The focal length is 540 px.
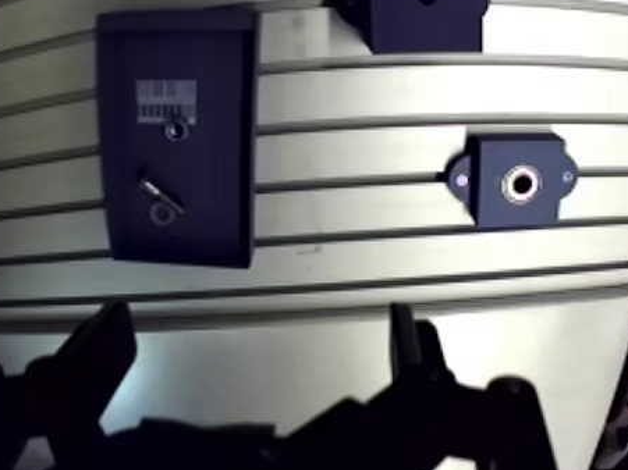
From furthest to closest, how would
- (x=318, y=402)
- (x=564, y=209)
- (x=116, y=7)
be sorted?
(x=318, y=402) → (x=564, y=209) → (x=116, y=7)

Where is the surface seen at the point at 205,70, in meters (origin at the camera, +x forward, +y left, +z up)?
(0.399, 0.086, 0.129)

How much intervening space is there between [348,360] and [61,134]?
343 mm

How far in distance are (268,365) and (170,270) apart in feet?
0.435

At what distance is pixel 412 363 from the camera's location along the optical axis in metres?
0.126

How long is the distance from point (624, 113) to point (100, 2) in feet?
1.492

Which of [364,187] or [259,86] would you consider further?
[364,187]

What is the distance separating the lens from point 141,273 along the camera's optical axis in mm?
485

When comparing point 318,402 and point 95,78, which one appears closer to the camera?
point 95,78

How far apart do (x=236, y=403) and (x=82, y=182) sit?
27.2cm

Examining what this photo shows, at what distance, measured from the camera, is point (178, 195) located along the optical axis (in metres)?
0.445

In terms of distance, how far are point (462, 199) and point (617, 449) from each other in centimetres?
42.1

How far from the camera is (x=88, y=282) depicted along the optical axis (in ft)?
1.612

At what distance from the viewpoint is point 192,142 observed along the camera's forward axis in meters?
0.425

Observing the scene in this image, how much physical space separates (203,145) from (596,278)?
15.46 inches

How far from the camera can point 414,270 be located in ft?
1.567

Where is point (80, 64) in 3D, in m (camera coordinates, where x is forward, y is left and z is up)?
(0.403, 0.198, 0.144)

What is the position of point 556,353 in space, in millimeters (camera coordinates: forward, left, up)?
(505, -251, -123)

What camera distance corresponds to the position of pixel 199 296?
19.57 inches

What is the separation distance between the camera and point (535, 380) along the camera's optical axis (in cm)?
52.0

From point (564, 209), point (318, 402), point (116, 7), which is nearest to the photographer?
point (116, 7)

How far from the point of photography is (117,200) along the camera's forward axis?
1.447ft

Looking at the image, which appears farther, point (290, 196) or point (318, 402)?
point (318, 402)
